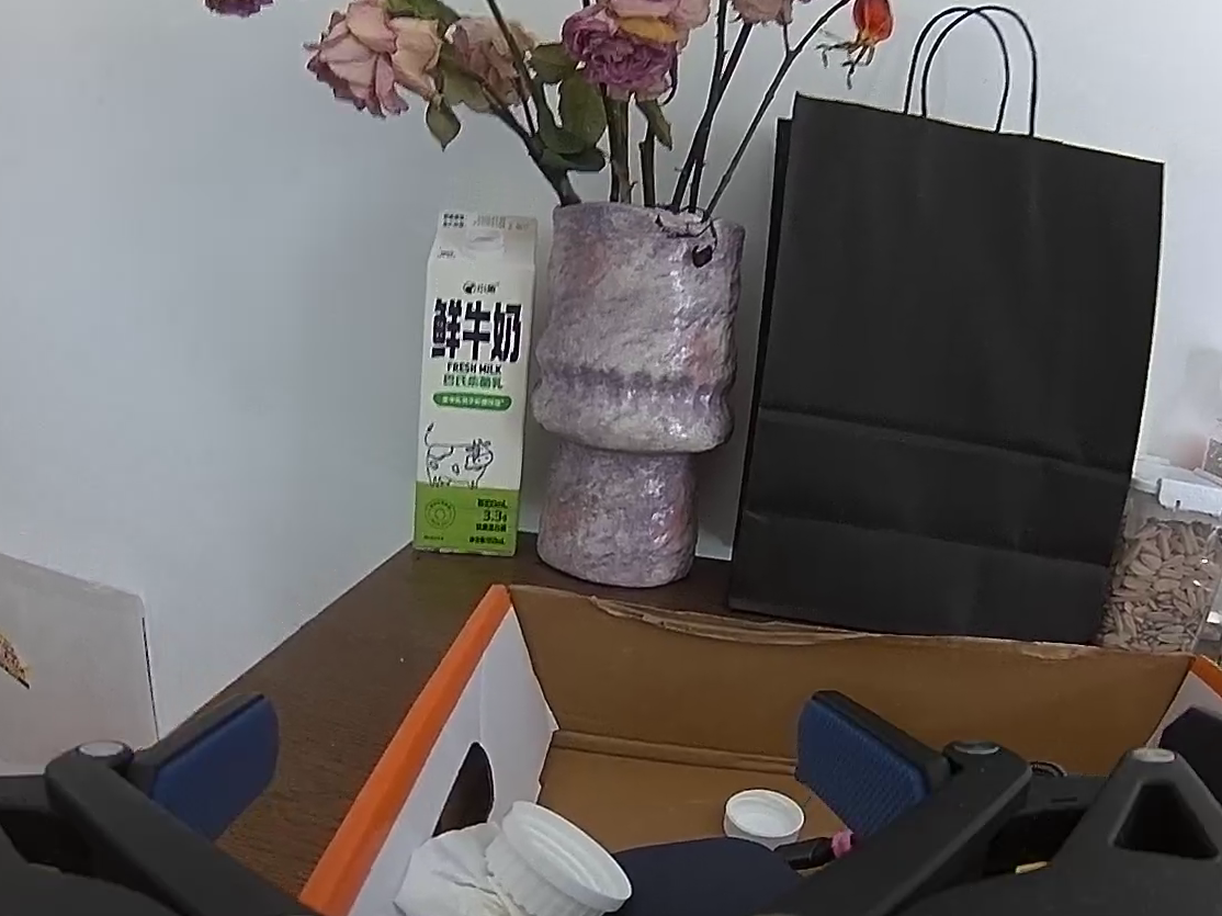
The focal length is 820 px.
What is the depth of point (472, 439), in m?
0.554
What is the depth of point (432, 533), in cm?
57.2
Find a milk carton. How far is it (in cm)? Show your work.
Pixel: (482, 256)
Endpoints: (465, 552), (484, 215)
Span in the image = sqrt((484 - 465)**2 + (552 - 215)**2) = 338 px
Physical span ~ 23.4 cm
Depth = focal length * physical span / span in the image = 820 * 23.4 / 338 = 56.8 cm
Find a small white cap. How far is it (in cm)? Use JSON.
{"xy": [768, 820], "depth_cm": 28.3}
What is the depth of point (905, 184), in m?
0.445
